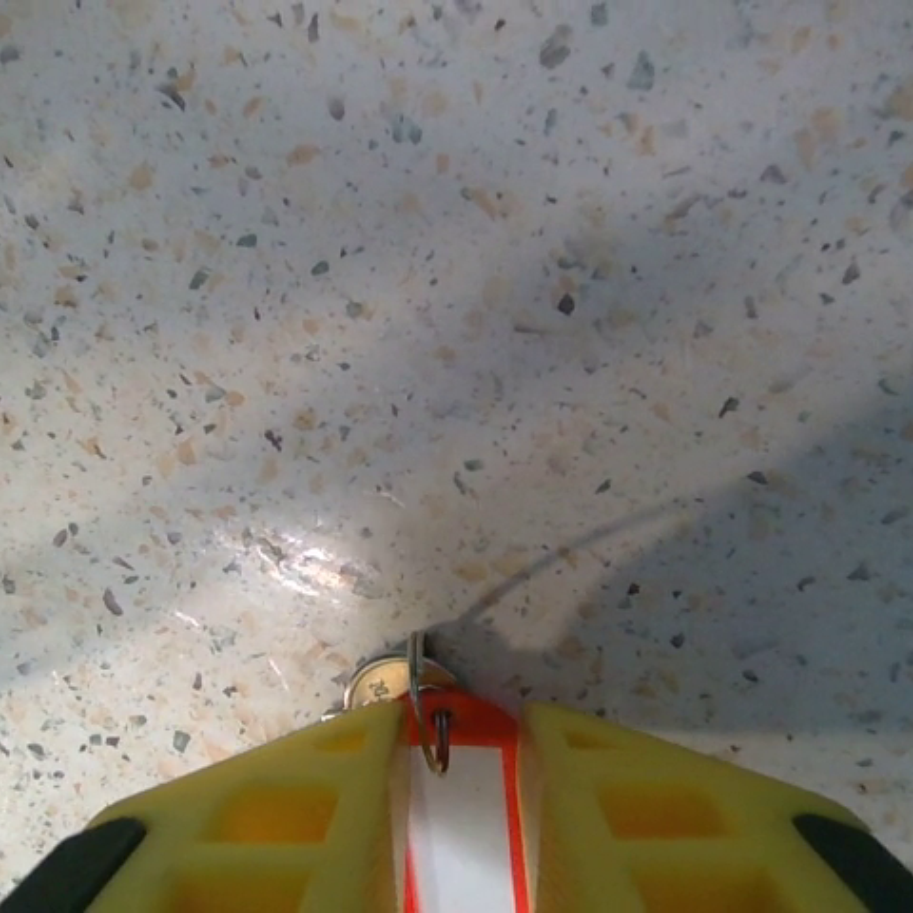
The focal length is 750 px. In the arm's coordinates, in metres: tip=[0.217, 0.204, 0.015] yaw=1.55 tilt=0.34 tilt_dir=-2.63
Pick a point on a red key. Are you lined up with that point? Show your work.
Red key: at (468, 719)
Spot straight below the gripper: (467, 725)
Error right in the picture ≈ 0.000 m
Error up in the picture ≈ 0.000 m
Picture right, in the arm's axes = (cos(yaw), sin(yaw)) = (cos(1.55), sin(1.55)) = (0.021, 1.000)
Picture up, in the arm's axes = (-sin(yaw), cos(yaw)) = (-1.000, 0.021)
Move = error right · picture right + error up · picture up = 0.000 · (0.021, 1.000) + 0.000 · (-1.000, 0.021) = (0.000, 0.000) m
Target = tip + move = (0.217, 0.204) + (0.000, 0.000) = (0.217, 0.204) m
Distance to move = √(0.000² + 0.000²) = 0.000 m
Lined up (within 0.02 m)? 0.000 < 0.02, so yes
